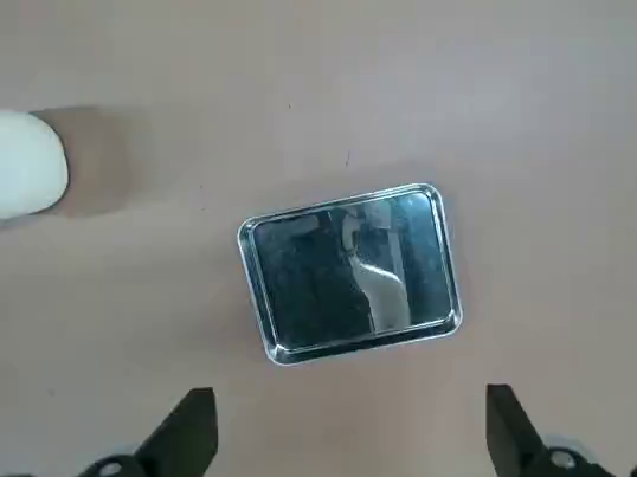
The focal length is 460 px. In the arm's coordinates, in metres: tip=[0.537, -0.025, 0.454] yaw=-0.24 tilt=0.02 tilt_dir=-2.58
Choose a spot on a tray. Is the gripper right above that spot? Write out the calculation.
Tray: pixel (349, 275)
Going straight down, the gripper lands at: (378, 227)
Gap right in the picture ~ -0.038 m
Gap up in the picture ~ -0.064 m
Picture right, in the arm's axes = (cos(yaw), sin(yaw)) = (cos(-0.24), sin(-0.24)) = (0.971, -0.238)
Picture up, in the arm's axes = (-sin(yaw), cos(yaw)) = (0.238, 0.971)
Move = gap right * picture right + gap up * picture up = -0.038 * (0.971, -0.238) + (-0.064) * (0.238, 0.971) = (-0.052, -0.053) m
Goal = tip + move = (0.537, -0.025) + (-0.052, -0.053) = (0.485, -0.078) m
Length of the move = sqrt((-0.052)**2 + (-0.053)**2) = 0.074 m
Lined up (within 0.02 m)? 0.074 >= 0.02, so no
